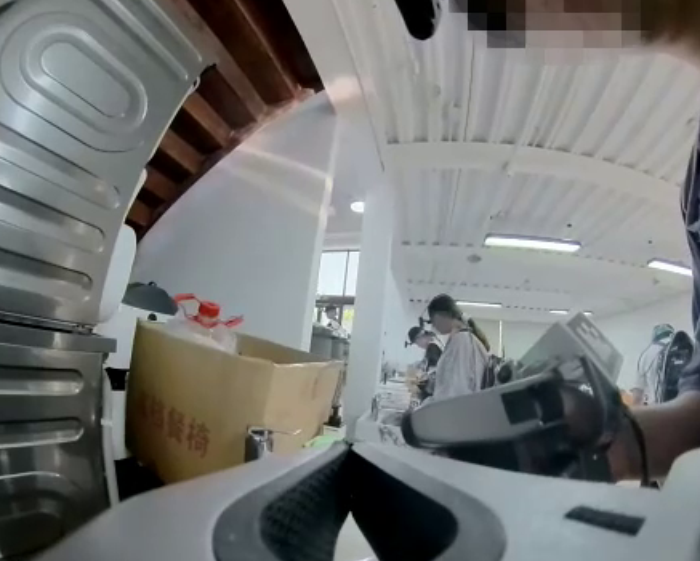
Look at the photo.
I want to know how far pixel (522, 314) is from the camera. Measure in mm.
3920

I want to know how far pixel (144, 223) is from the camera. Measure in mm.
1480

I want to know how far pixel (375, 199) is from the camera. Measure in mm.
2258

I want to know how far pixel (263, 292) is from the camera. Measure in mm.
1204

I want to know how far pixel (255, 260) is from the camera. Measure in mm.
1282

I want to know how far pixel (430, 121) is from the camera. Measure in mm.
1737

